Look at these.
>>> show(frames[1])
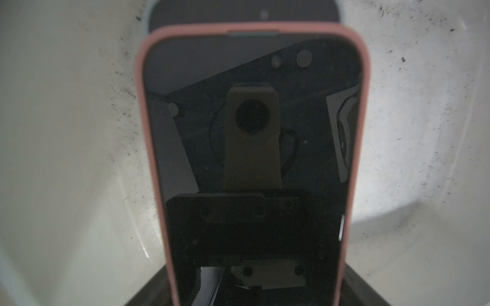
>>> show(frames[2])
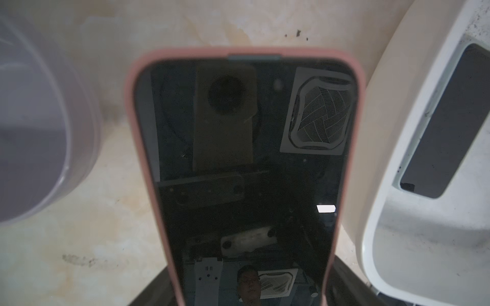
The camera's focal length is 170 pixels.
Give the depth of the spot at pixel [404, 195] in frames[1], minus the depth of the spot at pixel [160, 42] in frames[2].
0.056 metres.

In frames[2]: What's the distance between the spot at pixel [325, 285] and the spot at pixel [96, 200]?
0.191 metres.

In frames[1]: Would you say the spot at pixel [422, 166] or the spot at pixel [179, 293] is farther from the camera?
The spot at pixel [422, 166].

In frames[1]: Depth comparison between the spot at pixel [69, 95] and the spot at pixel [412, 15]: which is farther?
The spot at pixel [412, 15].

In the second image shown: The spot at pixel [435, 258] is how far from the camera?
0.226 metres.

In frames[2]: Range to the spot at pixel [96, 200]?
0.154 metres.

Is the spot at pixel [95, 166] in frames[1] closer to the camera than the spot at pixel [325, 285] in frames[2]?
No.

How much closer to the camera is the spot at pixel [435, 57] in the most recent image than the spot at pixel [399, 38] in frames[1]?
0.046 metres.

